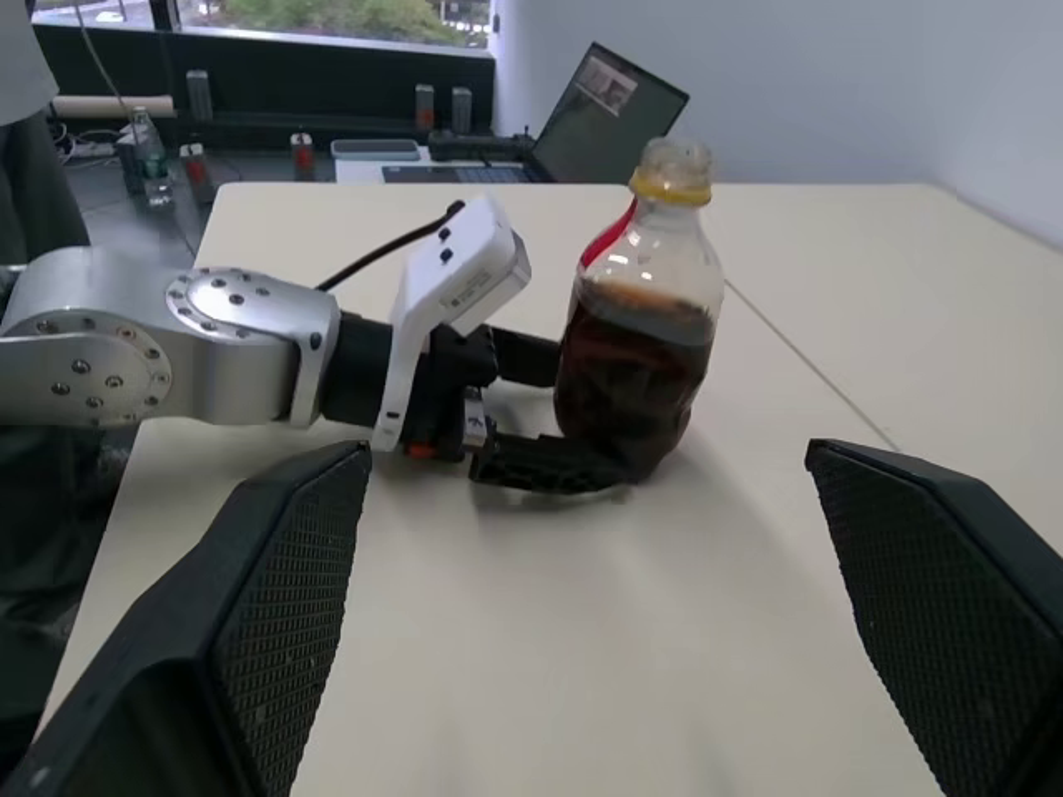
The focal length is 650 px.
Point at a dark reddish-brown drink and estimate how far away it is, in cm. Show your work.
Position in the image: (628, 376)
Edge pixels: (611, 457), (680, 144)
Span in pixels = sqrt((680 - 611)^2 + (457 - 144)^2) = 321 px
Physical span ≈ 14.1 cm
Distance = focal length * physical span / span in pixels = 650 * 14.1 / 321 = 28.6 cm
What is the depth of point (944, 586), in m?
0.071
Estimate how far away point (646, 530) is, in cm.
30.5
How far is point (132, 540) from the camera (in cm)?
27.3
